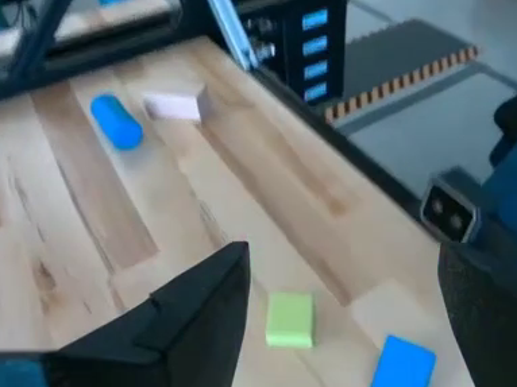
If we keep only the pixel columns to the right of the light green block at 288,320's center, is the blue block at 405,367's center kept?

yes

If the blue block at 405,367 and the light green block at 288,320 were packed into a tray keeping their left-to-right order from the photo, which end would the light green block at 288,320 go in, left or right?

left

